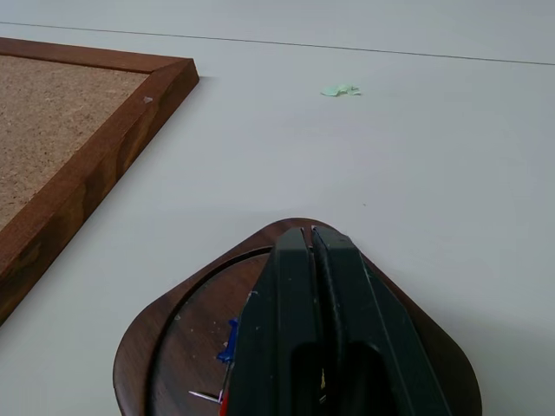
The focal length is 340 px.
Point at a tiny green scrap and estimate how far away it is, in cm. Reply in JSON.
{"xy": [343, 88], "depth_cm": 19.8}
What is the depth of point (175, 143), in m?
0.182
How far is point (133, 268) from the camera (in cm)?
13.7
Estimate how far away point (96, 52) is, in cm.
22.1
